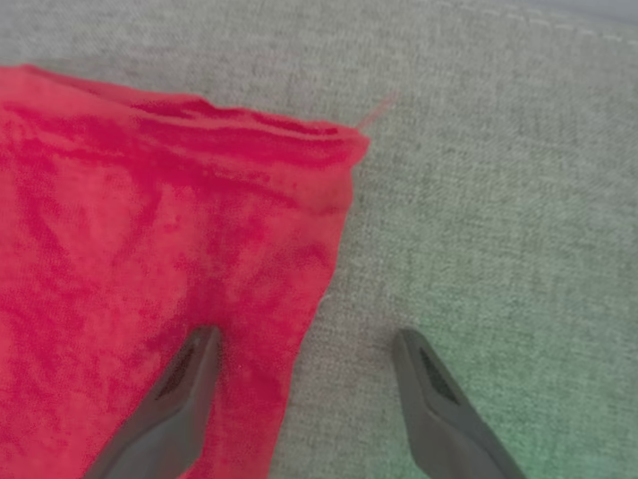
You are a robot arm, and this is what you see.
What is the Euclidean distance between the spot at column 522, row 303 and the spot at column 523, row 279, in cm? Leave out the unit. 0.6
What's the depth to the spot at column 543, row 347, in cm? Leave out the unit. 11.3
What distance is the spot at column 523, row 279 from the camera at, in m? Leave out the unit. 0.116
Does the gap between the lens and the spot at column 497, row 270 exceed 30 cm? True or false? false
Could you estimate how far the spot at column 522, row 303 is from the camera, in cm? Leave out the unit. 11.5
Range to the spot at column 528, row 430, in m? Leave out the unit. 0.110
